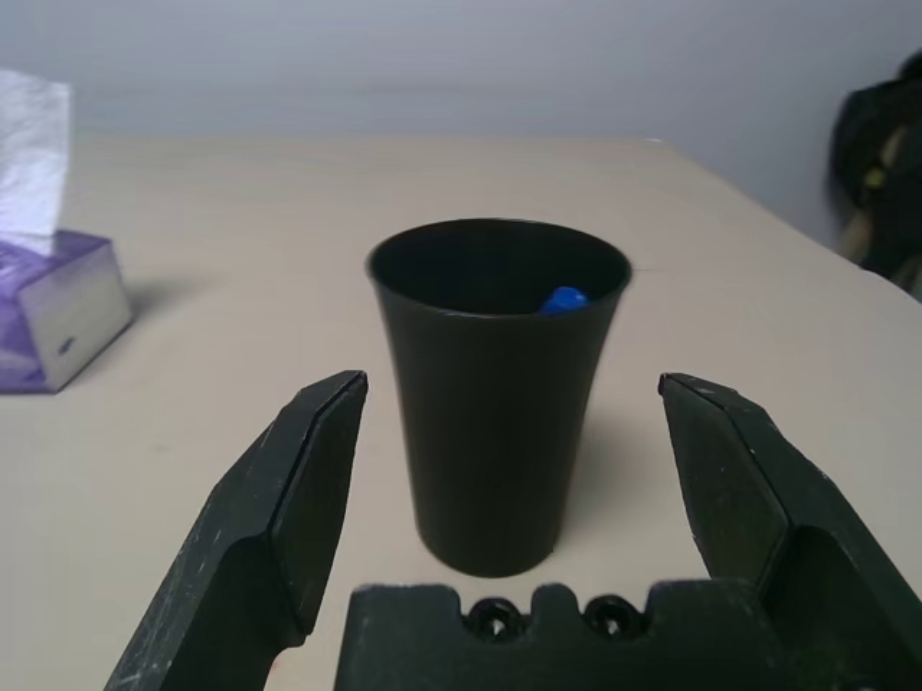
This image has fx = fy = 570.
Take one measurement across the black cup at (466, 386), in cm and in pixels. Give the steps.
Physical span: about 12.9 cm
Endpoints: (424, 542), (512, 220)
Apparent span = sqrt((512 - 424)^2 + (542 - 220)^2) = 334 px
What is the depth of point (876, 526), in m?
0.233
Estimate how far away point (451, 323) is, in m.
0.150
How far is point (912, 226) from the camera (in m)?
1.144
